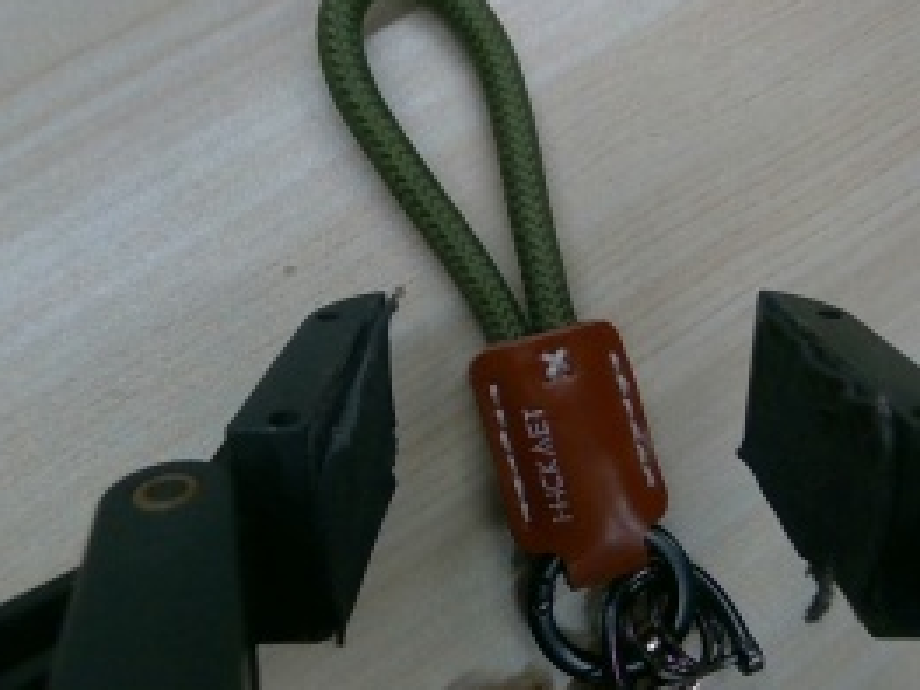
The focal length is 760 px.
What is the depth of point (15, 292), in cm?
11.4
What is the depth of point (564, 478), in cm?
11.5
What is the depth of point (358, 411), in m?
0.080
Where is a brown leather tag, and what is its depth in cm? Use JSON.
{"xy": [582, 488], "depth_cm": 11.5}
